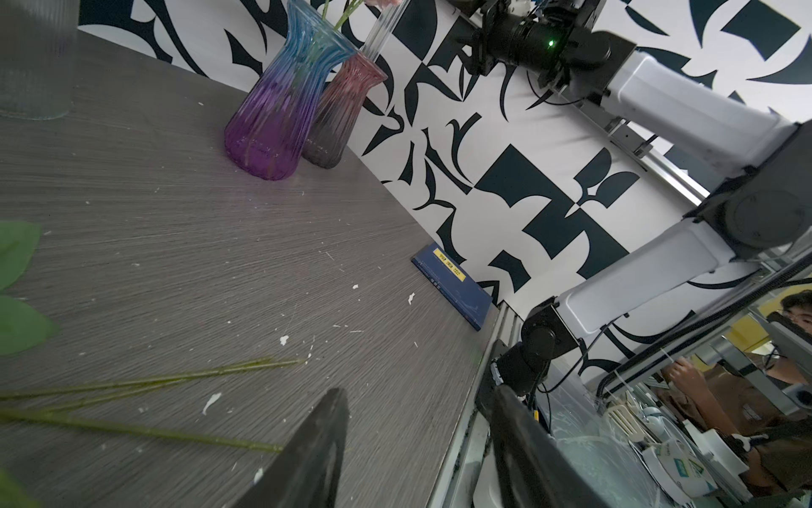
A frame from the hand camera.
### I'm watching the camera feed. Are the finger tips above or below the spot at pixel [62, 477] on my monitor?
Above.

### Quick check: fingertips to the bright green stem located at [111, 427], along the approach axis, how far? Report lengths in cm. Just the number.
4.3

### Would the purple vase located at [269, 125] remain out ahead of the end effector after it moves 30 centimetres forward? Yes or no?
Yes.

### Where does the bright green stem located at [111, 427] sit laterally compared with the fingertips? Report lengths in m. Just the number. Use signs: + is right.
-0.175

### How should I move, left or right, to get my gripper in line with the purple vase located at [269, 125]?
left

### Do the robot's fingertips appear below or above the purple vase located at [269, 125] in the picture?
Below.

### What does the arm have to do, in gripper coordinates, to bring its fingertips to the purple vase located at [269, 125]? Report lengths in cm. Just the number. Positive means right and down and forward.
-20.3, -4.7, 36.9

